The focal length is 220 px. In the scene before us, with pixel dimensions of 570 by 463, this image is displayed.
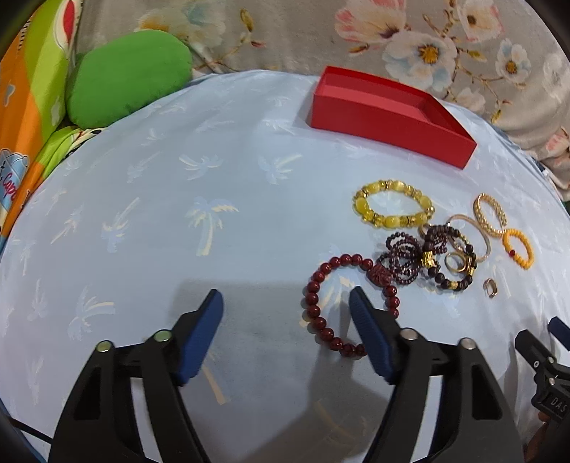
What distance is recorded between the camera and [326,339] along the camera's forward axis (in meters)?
0.110

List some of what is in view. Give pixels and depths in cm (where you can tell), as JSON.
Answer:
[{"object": "dark red bead bracelet", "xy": [351, 304]}, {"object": "red box", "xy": [388, 118], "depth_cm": 22.8}]

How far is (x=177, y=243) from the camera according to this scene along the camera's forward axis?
0.480 feet

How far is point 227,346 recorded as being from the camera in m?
0.107

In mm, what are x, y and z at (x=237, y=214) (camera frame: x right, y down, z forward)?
(-36, -13, 165)

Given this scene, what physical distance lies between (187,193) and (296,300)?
128 millimetres

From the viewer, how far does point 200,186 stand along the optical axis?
18.5 centimetres

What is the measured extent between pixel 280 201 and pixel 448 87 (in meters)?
0.680

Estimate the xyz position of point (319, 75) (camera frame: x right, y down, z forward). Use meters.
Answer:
(0.096, -0.429, 0.496)

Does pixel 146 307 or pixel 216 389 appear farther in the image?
pixel 146 307

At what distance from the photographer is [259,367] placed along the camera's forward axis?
10.1 centimetres

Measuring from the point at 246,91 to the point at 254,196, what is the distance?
0.998 feet

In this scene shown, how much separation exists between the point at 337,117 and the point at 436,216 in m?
0.168

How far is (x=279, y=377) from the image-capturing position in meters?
0.098

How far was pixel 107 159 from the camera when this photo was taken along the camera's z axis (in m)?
0.221

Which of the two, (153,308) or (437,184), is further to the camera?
(437,184)

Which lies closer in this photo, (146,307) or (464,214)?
(146,307)

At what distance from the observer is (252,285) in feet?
0.429
